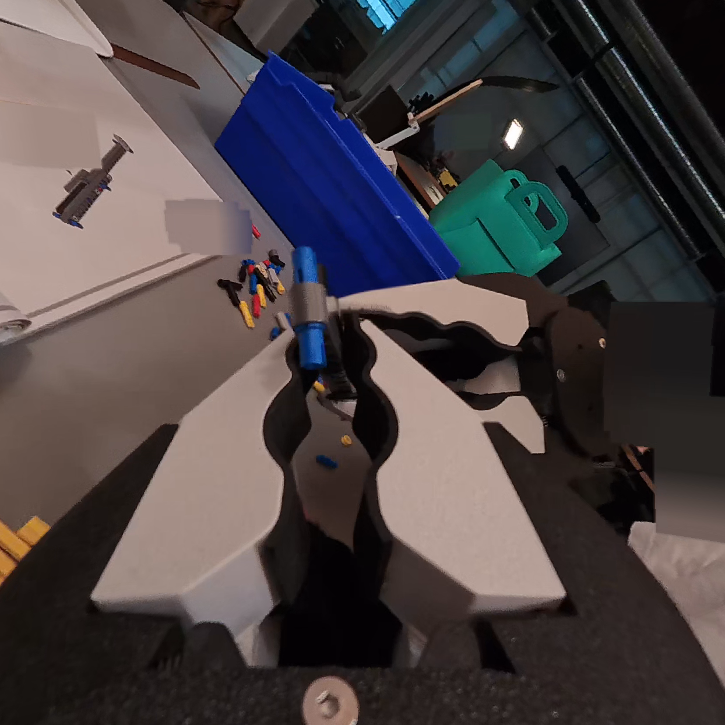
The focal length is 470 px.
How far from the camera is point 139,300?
10.13 inches

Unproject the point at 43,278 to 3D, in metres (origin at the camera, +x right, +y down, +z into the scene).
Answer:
(-0.147, -0.038, 0.208)

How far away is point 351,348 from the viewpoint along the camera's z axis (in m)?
0.131

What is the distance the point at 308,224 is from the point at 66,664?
1.528ft

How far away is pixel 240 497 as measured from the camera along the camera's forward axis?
7.7 centimetres

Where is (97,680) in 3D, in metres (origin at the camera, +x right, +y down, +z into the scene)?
(-0.031, 0.038, 0.052)

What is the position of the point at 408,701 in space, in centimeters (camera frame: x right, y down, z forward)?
(0.5, 3.6, 4.9)

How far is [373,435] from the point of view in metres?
0.104

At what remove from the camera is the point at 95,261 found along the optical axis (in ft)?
0.794

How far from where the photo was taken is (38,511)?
0.504ft

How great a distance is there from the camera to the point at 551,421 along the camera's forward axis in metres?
0.219

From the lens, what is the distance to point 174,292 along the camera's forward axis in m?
0.288

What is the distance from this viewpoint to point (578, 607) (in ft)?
0.209
